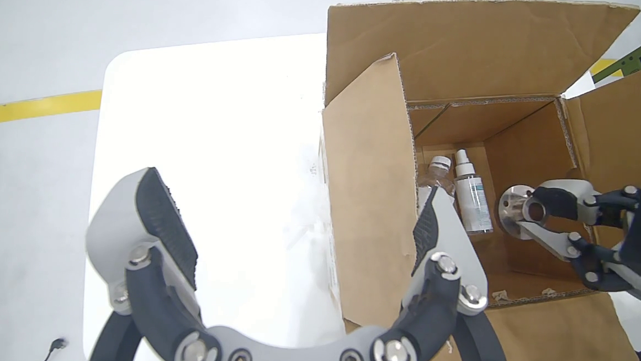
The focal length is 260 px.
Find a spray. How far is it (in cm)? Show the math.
Pixel: (470, 195)
Opposite edges: (459, 150), (480, 233)
Span in the image = √((480 - 459)² + (233 - 150)²) = 86 px
Physical span ≈ 13.5 cm
Distance from the camera = focal length × physical span / span in the image = 260 × 13.5 / 86 = 40.8 cm
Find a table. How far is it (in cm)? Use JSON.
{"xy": [205, 113], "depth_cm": 48.9}
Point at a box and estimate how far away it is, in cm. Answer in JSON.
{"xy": [368, 169], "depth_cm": 23.2}
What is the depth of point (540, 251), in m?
0.35
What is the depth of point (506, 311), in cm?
25.6
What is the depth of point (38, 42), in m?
1.24
